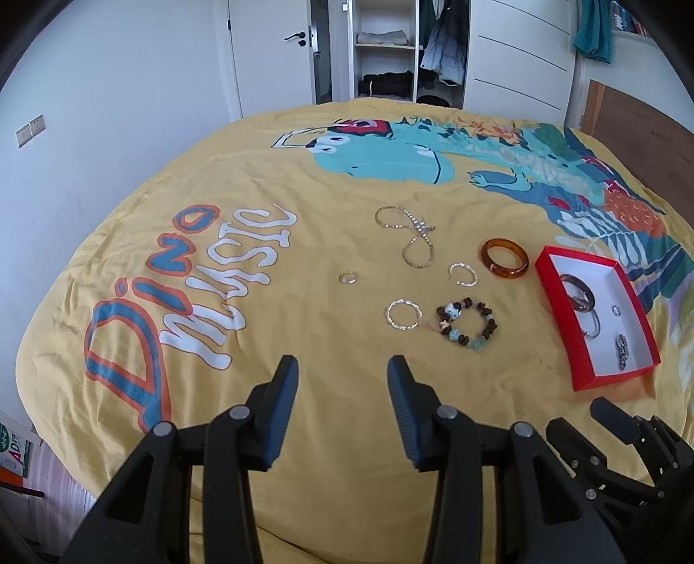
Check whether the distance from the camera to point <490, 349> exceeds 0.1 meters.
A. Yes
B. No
A
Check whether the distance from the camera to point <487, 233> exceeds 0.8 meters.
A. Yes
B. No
B
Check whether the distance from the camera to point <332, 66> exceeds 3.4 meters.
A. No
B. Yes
A
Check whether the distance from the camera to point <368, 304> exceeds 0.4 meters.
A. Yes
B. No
B
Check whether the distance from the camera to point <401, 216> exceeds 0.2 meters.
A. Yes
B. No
A
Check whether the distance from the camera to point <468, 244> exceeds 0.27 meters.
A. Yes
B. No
A
